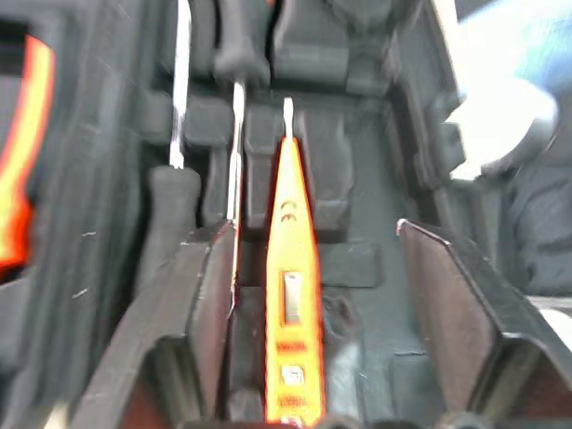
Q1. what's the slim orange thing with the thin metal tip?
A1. it looks like a voltage tester pen with a small display window.

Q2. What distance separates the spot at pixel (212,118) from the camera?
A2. roughly 14.1 cm

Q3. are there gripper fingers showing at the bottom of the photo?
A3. yes, two of them

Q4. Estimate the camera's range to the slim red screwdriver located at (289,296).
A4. roughly 12.2 cm

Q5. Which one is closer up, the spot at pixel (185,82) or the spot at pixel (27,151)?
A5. the spot at pixel (27,151)

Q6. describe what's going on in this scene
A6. a gripper is held over a dark molded tool case, with its two fingers on either side of an orange tester-like tool. thin metal-shafted tools with dark handles sit in slots to the left, and another orange item is blurry at the left edge. the upper right is bright and out of focus.

